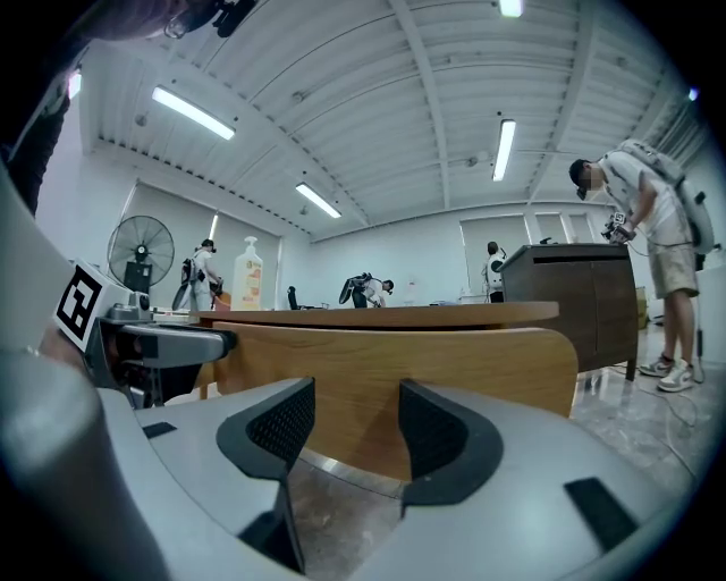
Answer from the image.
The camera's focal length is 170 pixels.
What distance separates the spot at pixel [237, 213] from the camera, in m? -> 2.998
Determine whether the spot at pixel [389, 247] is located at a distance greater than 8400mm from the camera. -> no
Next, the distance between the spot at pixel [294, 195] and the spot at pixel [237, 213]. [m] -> 1.298
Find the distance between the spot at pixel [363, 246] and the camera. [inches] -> 165.8
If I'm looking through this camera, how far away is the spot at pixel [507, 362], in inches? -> 2.6
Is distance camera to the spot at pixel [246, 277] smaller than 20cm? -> no
